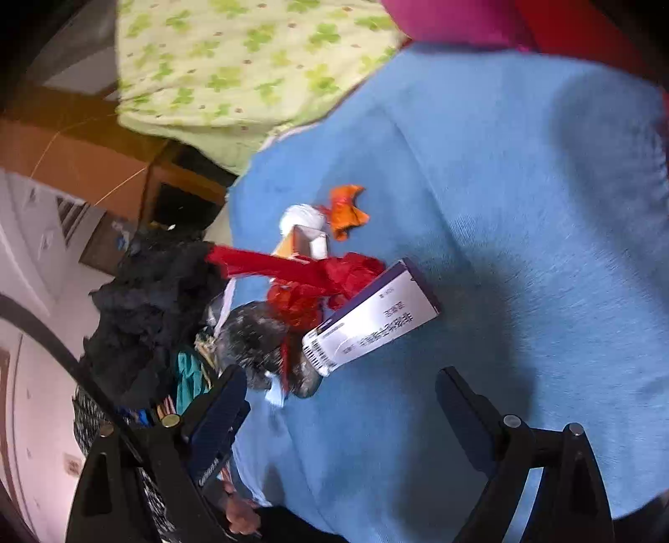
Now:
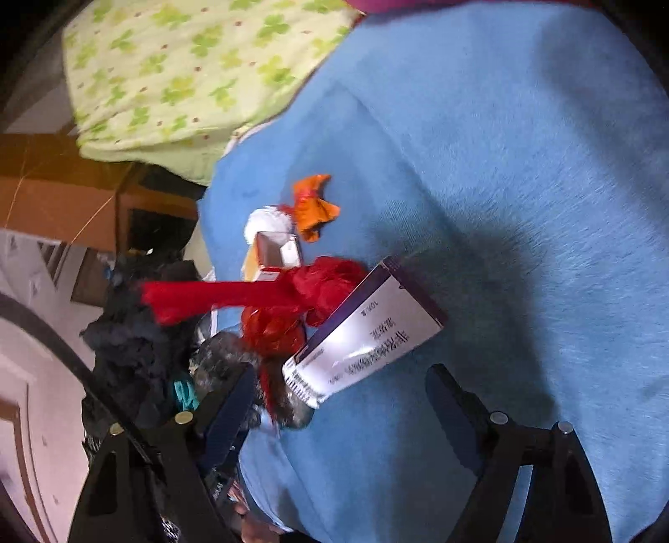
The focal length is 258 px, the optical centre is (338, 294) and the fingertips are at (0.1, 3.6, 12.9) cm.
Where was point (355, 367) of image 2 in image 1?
[367, 340]
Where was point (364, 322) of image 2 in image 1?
[381, 303]
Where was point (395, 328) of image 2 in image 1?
[403, 310]
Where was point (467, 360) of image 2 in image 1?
[455, 342]
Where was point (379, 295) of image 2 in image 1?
[395, 283]
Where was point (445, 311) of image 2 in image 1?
[442, 303]
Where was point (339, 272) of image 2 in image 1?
[365, 265]
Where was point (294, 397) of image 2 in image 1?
[308, 365]
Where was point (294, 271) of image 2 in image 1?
[327, 260]
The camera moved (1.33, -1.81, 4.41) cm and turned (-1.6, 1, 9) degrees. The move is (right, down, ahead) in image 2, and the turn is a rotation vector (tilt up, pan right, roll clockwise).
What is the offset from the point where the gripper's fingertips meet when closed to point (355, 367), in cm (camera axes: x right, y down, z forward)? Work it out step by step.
Match in image 1: (367, 340)
Lens distortion: small
Corrected for the turn = (367, 340) rotated by (1.6, -1, -9) degrees = (369, 328)
Shift in y = 328 - 367 = -39 px
Pixels from centre = 328 - 294 = 34 px
Depth = (focal length * move down - pixels from centre * move ahead) / shift = (258 * (-1.81) - 34 * 4.41) / (-39) = (-466.98 - 149.94) / (-39) = -616.92 / (-39) = 15.8 cm
Right of the camera = (x - centre x) * depth / focal length = (355 - 338) * 15.8 / 258 = 1.0 cm
Down from the camera = (y - centre y) * depth / focal length = (367 - 294) * 15.8 / 258 = 4.5 cm
From the fingertips = (right, down, depth) - fingertips = (1.0, 4.5, 15.8) - (0.1, 3.6, 12.9) = (0.9, 0.9, 2.9) cm
Between the fingers? no
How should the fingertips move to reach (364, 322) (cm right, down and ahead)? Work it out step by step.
Match in image 1: (381, 303)
Lens distortion: small
Corrected for the turn = (381, 303) rotated by (1.6, -1, -9) degrees = (377, 289)
Shift in y = 289 - 322 = -33 px
Pixels from centre = 289 - 294 = -5 px
Depth = (focal length * move down - pixels from centre * move ahead) / shift = (258 * (-1.81) - (-5) * 4.41) / (-33) = (-466.98 - (-22.05)) / (-33) = -444.93 / (-33) = 13.5 cm
Right of the camera = (x - centre x) * depth / focal length = (364 - 338) * 13.5 / 258 = 1.4 cm
Down from the camera = (y - centre y) * depth / focal length = (322 - 294) * 13.5 / 258 = 1.5 cm
From the fingertips = (right, down, depth) - fingertips = (1.4, 1.5, 13.5) - (0.1, 3.6, 12.9) = (1.3, -2.1, 0.6) cm
Between the fingers? no
